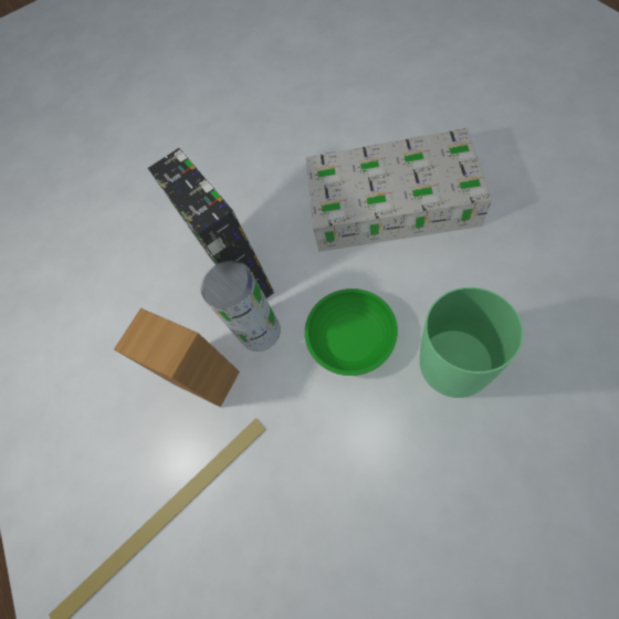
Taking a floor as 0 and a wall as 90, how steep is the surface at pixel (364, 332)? 0 degrees
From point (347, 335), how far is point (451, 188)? 9 in
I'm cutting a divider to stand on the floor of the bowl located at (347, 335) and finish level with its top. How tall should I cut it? 1 in
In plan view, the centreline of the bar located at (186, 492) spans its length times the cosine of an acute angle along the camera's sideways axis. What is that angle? 43 degrees
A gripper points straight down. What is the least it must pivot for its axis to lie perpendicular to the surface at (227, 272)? 0 degrees
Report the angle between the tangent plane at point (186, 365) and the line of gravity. 1 degree
